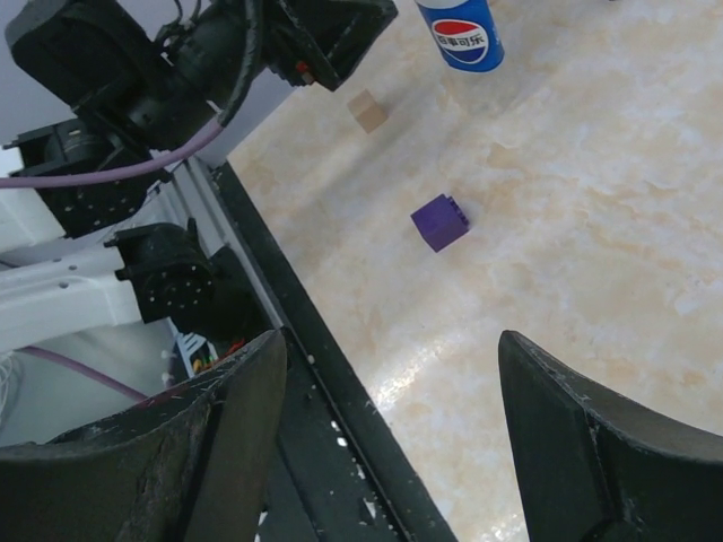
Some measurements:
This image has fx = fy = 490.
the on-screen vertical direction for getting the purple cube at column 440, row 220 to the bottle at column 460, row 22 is up
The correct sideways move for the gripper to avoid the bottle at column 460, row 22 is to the left.
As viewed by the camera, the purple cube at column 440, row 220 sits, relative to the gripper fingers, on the right.
